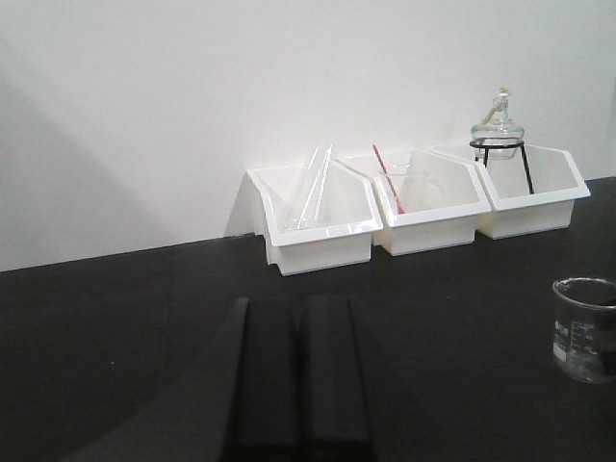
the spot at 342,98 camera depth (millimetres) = 812
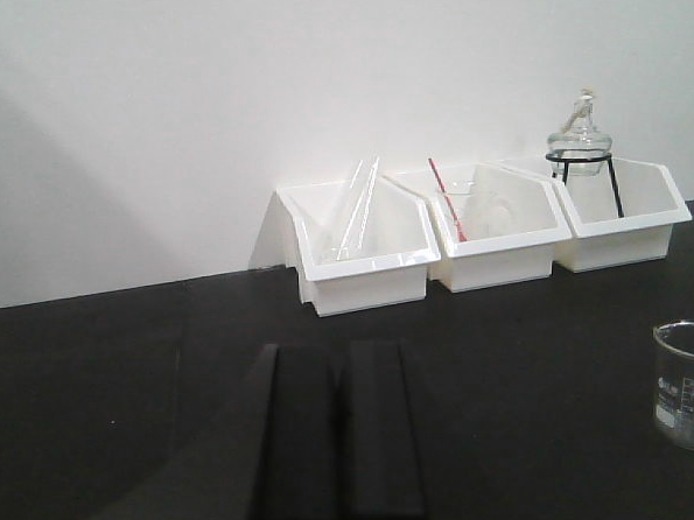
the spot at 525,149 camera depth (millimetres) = 879
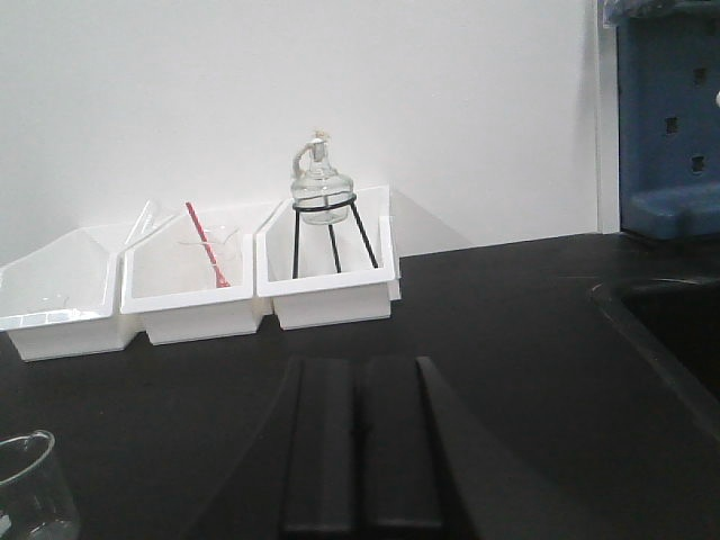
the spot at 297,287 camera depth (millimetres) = 599
